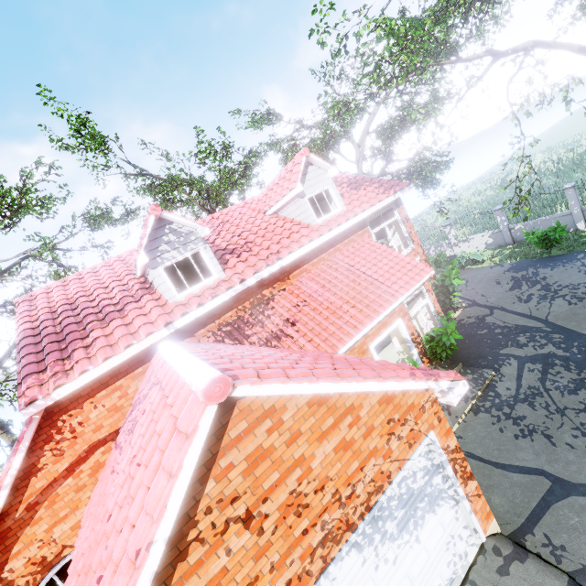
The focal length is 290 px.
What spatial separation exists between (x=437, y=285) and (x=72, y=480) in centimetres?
1449

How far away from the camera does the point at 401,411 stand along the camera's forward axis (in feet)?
15.5

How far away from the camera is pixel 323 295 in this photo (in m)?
10.4

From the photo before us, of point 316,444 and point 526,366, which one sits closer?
point 316,444

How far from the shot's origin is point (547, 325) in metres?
10.2

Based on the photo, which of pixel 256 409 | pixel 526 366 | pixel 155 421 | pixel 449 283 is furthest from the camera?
pixel 449 283

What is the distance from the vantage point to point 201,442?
299cm

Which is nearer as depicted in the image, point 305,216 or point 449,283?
point 305,216

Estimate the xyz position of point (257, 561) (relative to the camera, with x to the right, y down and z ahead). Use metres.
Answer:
(-0.41, 3.16, 3.45)

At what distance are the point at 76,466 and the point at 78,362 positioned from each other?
8.74 feet

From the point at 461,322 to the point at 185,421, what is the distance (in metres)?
13.2

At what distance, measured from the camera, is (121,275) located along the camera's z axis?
10945mm

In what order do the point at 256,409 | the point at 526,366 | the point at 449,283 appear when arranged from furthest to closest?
the point at 449,283
the point at 526,366
the point at 256,409

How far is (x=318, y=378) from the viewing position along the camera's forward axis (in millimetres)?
3777

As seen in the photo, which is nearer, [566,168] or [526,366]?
[526,366]

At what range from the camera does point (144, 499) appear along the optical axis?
3.28 metres

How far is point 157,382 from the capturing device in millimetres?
5875

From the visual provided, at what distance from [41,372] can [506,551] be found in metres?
10.7

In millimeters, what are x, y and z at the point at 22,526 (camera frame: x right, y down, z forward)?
(-6345, 5465, 6871)

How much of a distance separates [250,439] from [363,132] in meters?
23.2

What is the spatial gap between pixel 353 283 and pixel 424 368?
208 inches

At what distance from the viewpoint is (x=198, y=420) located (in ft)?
9.79

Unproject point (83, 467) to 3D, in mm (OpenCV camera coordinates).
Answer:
(-5355, 4465, 7500)
